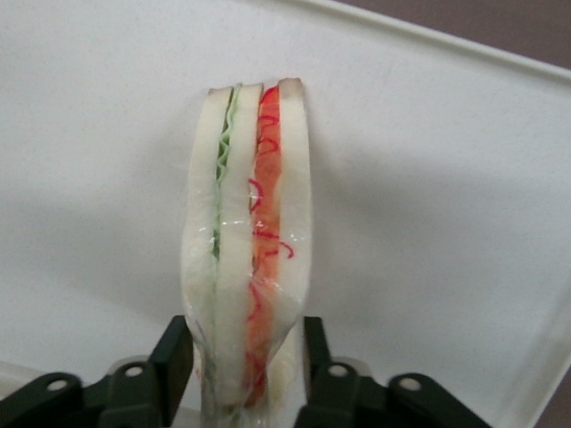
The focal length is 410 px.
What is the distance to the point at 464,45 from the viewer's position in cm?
18.5

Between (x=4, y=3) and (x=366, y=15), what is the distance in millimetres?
171

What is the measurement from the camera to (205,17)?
0.613 feet

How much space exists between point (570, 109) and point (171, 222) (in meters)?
0.21

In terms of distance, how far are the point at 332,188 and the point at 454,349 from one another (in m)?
0.12

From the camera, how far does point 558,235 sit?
8.45 inches

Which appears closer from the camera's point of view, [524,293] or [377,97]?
[377,97]

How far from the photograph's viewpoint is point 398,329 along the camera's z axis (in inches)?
9.27

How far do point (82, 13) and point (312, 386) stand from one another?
0.19m

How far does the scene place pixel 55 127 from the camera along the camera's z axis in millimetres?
206

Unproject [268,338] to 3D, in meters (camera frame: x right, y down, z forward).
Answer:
(-0.006, 0.042, 0.137)

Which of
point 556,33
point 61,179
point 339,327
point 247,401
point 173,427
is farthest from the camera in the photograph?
point 173,427

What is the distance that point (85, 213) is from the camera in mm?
220

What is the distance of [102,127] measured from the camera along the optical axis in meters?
0.20

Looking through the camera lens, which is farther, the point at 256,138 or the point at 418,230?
the point at 418,230

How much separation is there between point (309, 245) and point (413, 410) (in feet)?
0.21

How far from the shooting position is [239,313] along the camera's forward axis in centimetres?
13.6

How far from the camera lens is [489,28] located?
0.606ft

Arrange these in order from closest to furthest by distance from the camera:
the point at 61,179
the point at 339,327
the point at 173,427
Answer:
the point at 61,179
the point at 339,327
the point at 173,427

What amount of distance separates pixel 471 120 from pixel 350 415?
0.522 ft

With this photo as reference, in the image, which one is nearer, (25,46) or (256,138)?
(256,138)

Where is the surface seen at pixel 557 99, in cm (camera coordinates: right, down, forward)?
(13.0, -5.5, 19.3)

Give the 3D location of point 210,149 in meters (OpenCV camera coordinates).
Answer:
(-0.030, -0.026, 0.162)
